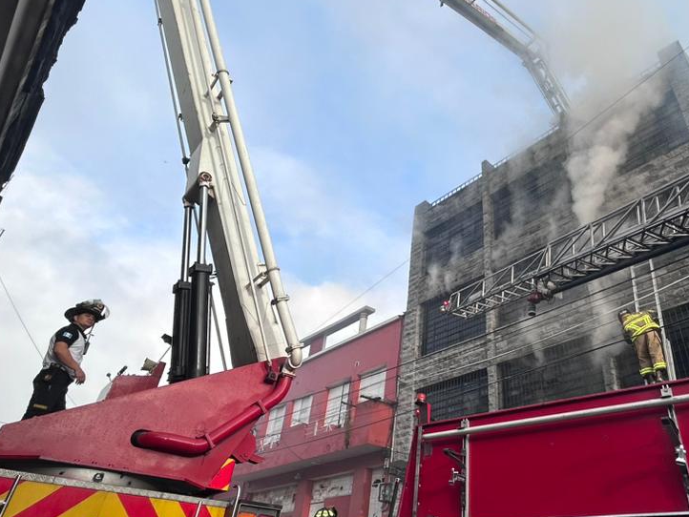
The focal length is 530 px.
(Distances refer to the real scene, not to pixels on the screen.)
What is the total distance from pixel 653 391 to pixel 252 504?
301 centimetres

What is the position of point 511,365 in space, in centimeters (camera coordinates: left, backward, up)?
(-499, -1501, -315)

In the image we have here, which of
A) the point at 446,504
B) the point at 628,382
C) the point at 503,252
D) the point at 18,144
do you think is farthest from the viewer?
the point at 503,252

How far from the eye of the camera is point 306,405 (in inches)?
907

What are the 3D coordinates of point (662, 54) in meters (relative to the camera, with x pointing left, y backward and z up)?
(-9.52, -14.01, 6.10)

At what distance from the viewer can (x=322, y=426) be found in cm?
2120

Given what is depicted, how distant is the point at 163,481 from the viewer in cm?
337

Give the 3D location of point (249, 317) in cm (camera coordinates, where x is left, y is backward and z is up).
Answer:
(64, -415, -42)

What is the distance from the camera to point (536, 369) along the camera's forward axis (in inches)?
552

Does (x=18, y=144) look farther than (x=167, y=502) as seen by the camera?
Yes

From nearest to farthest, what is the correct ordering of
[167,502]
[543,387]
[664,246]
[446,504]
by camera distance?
[167,502]
[446,504]
[664,246]
[543,387]

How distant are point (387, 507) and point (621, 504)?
2.48 meters

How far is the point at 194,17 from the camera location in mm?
5558

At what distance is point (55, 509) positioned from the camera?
9.54 feet

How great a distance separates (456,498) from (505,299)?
29.7ft

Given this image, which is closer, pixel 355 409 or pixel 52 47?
pixel 52 47

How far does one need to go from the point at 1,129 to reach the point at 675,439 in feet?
21.5

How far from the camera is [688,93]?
12724mm

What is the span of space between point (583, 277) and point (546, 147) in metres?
8.08

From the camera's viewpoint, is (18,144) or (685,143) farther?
(685,143)

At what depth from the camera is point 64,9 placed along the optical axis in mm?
4726

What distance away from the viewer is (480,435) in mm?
4797

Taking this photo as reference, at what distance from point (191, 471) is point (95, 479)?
484mm
